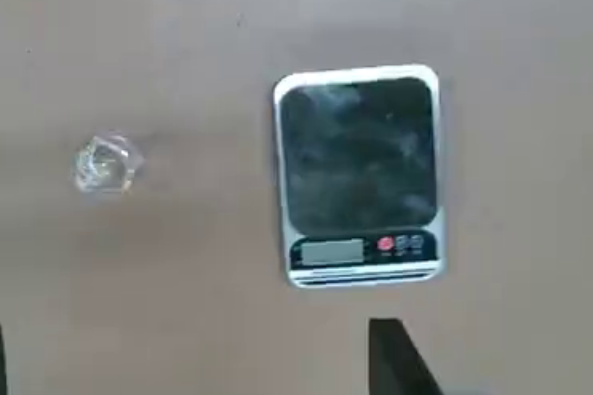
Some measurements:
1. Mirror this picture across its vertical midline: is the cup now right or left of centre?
right
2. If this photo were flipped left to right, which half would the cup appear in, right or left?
right
